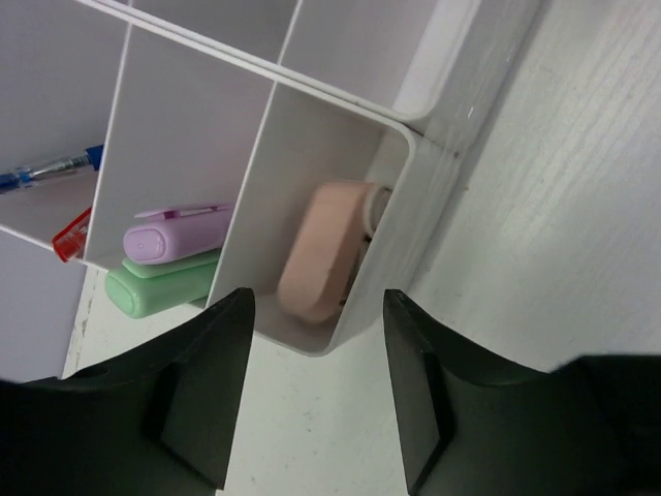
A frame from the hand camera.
How far the fingers are from the purple highlighter (inches)? Leave out the unit.
Answer: 2.0
Out of the blue pen and the white organizer box @ (210, 126), which is closer to the end effector?
Answer: white organizer box
